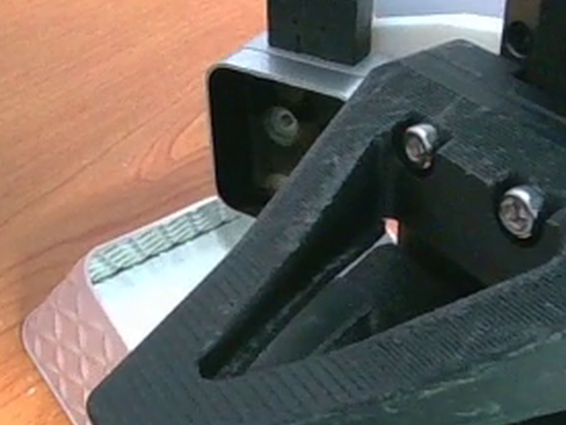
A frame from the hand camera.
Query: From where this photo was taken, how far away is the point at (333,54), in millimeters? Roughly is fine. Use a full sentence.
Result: In this image, the depth of the point at (333,54) is roughly 179 mm.
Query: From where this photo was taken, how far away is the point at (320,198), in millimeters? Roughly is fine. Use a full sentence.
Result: In this image, the depth of the point at (320,198) is roughly 123 mm.
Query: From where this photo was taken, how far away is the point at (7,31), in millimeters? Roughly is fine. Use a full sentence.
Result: In this image, the depth of the point at (7,31) is roughly 369 mm.
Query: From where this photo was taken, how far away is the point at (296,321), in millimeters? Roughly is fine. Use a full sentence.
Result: In this image, the depth of the point at (296,321) is roughly 127 mm.
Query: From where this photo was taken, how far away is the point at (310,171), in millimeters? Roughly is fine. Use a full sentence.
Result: In this image, the depth of the point at (310,171) is roughly 127 mm.
